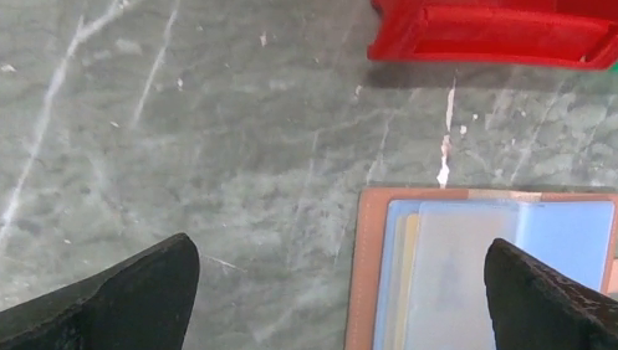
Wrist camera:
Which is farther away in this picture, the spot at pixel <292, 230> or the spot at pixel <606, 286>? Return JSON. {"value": "spot at pixel <606, 286>"}
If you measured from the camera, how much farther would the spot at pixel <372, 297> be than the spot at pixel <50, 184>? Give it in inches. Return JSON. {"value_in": 1.6}
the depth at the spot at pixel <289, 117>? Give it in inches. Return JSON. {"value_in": 9.3}
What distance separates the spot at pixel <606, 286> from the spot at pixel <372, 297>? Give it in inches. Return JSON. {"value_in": 5.8}
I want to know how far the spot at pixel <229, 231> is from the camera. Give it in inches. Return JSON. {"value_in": 9.4}
